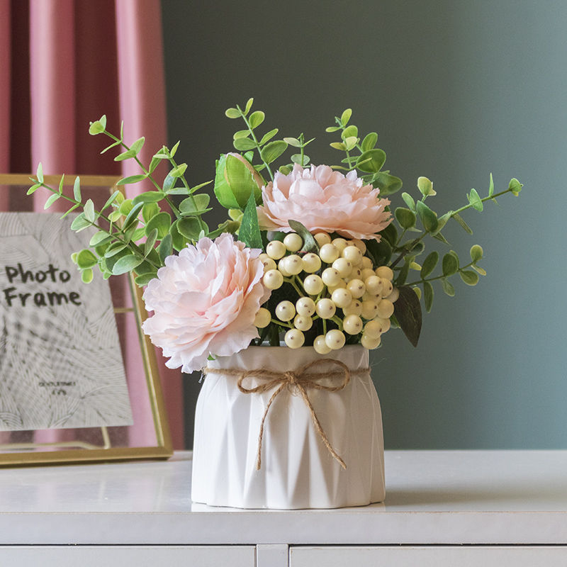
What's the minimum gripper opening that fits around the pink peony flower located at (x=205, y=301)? Around 0.074 meters
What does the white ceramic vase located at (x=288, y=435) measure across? Around 0.101 meters
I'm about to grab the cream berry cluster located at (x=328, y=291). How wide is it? Around 0.075 meters
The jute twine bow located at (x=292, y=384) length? Around 0.086 meters
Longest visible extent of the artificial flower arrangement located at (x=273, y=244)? Around 0.245 meters
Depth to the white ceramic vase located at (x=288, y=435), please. Around 0.617 meters
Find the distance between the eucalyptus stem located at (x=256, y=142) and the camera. Around 0.669 meters
